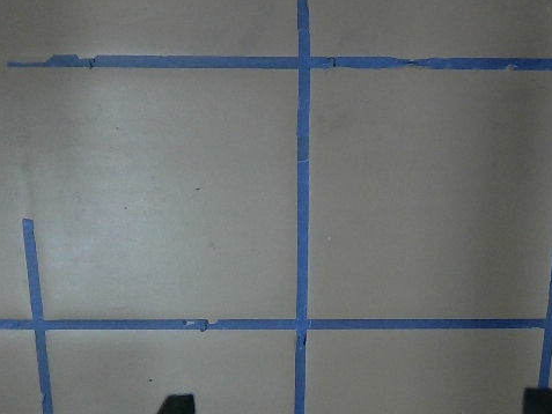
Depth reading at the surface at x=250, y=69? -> Roughly 46.4 centimeters
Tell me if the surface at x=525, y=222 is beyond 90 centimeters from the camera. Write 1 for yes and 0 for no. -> 0
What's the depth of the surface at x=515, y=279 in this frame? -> Roughly 49.1 centimeters
